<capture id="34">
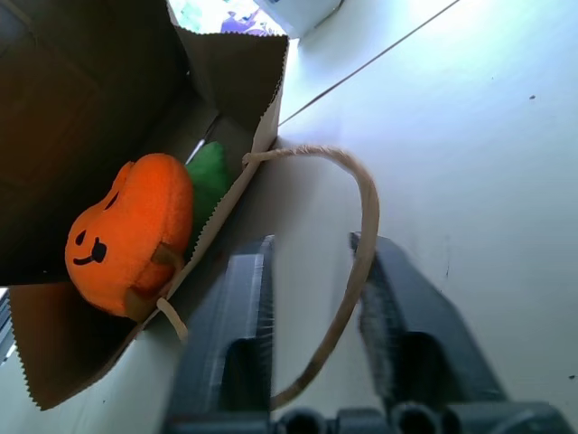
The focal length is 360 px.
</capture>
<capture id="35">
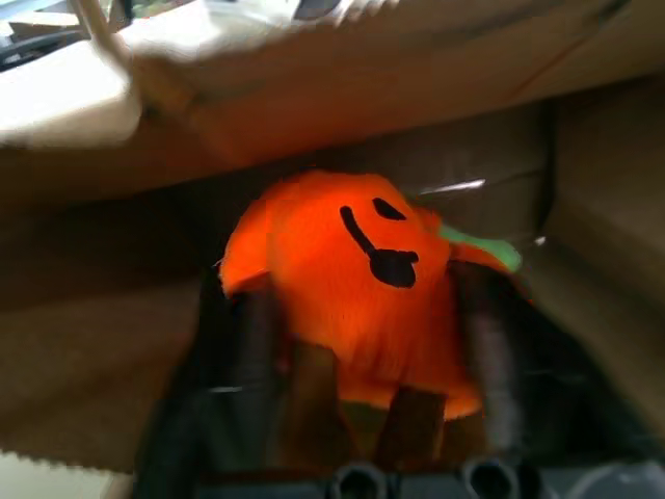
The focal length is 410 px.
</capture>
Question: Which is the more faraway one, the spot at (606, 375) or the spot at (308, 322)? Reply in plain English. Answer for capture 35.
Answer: It's the spot at (308, 322).

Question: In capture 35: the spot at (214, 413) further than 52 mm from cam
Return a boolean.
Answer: true

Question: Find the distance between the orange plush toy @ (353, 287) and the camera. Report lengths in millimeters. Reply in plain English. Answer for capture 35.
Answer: The depth is 93 mm.

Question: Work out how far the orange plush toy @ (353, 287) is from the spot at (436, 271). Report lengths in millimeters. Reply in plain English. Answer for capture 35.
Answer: I'd say 22 mm.

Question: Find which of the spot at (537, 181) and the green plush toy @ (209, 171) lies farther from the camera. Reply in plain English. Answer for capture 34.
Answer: It's the green plush toy @ (209, 171).

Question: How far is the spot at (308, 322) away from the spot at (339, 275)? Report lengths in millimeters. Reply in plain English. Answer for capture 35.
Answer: approx 13 mm

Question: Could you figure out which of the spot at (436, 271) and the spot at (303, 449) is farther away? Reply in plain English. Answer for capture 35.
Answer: It would be the spot at (436, 271).

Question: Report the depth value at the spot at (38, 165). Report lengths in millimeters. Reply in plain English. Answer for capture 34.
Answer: Roughly 254 mm from the viewpoint.

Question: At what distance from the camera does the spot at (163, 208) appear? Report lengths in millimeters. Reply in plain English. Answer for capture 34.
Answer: 196 mm.

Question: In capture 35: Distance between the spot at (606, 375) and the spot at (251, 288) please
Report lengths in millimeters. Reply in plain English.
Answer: It comes to 71 mm.

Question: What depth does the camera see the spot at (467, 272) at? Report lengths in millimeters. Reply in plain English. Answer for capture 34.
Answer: That's 117 mm.

